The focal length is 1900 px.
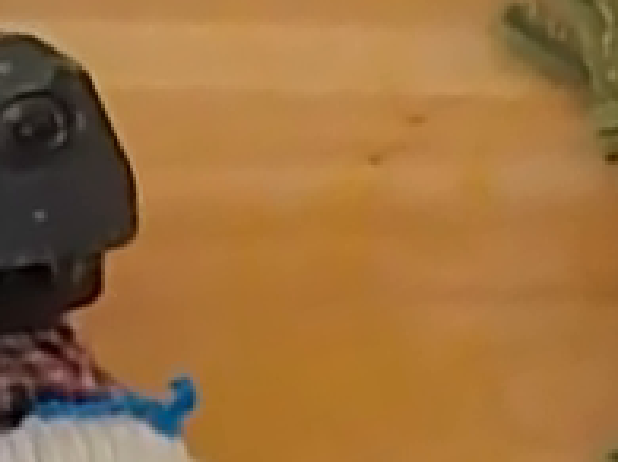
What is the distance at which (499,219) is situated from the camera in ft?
1.15

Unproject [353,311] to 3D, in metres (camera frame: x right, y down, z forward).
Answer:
(0.008, 0.014, 0.341)

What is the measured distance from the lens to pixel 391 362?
33.4 centimetres

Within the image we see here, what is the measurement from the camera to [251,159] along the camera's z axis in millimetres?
368

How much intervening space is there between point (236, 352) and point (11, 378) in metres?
0.08

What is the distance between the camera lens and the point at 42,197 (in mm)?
252

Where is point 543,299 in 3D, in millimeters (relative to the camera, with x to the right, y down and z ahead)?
(42, 12, 339)

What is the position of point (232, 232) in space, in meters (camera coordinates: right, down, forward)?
(-0.014, 0.000, 0.353)

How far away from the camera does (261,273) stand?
0.35m

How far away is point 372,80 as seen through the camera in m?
0.38

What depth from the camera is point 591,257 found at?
0.34 meters

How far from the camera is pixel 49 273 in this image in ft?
0.90

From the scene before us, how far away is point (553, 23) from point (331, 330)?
0.261ft

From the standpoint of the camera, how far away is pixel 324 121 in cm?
37.3
